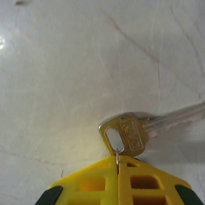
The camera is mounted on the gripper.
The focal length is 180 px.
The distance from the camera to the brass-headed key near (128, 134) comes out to 4 in.
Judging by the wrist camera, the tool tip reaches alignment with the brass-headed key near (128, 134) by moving up.
